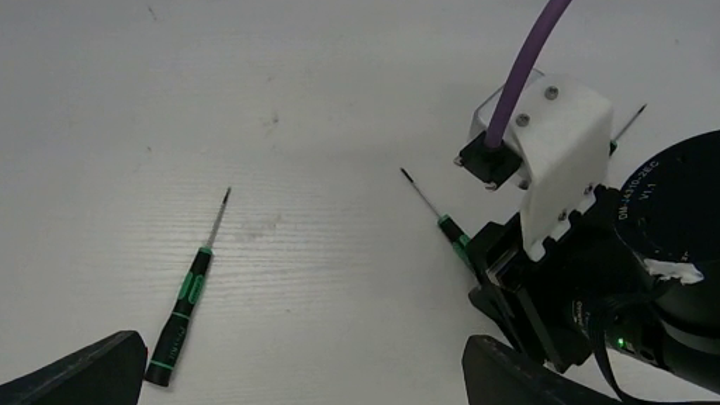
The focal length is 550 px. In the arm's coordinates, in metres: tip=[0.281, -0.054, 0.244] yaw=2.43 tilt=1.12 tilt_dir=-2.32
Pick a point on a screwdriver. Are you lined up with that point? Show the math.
Screwdriver: at (165, 357)
Where the gripper would land if it went straight down: (294, 388)
Error right in the picture: about -0.085 m
Error up in the picture: about 0.019 m
Picture right, in the arm's axes = (cos(yaw), sin(yaw)) = (cos(2.43), sin(2.43)) = (-0.757, 0.653)
Picture up, in the arm's axes = (-sin(yaw), cos(yaw)) = (-0.653, -0.757)
Move = error right * picture right + error up * picture up = -0.085 * (-0.757, 0.653) + 0.019 * (-0.653, -0.757) = (0.052, -0.070) m
Goal = tip + move = (0.281, -0.054) + (0.052, -0.070) = (0.333, -0.124) m
Distance to move = sqrt(0.052^2 + (-0.070)^2) = 0.087 m
Lined up (within 0.02 m)? 0.087 >= 0.02, so no
